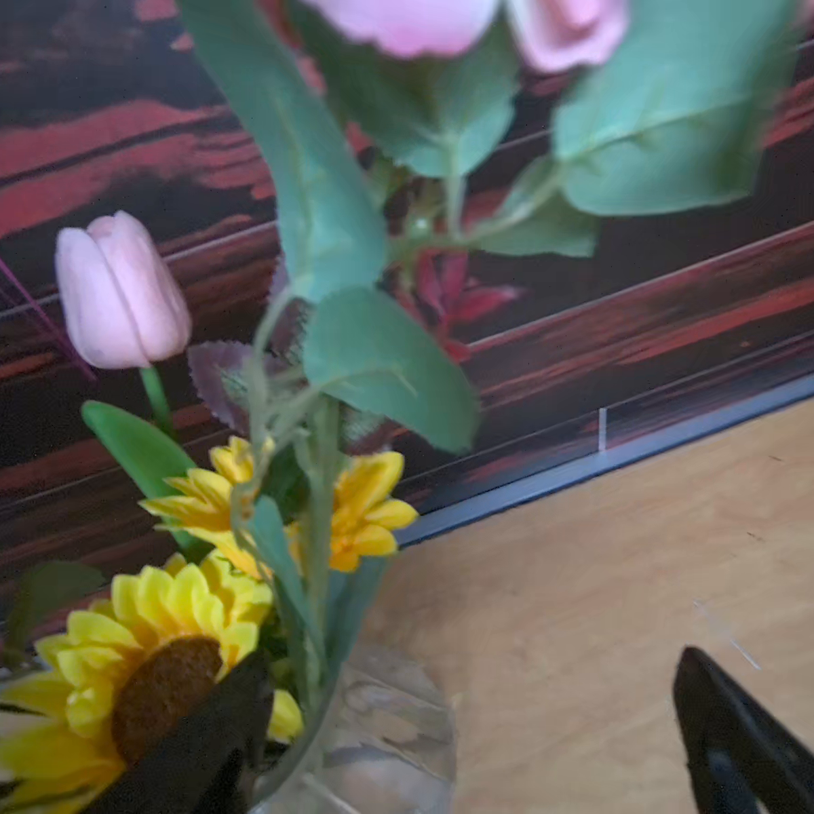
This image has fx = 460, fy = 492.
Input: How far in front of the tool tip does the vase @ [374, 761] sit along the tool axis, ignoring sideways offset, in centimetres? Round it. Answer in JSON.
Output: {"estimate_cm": 6}
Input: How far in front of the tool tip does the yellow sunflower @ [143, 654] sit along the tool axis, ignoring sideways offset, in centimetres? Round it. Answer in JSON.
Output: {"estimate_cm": 3}
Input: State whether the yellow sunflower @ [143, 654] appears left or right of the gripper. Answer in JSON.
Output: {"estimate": "left"}
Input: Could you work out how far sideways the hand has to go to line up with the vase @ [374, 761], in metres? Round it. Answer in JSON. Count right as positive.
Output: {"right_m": -0.04}
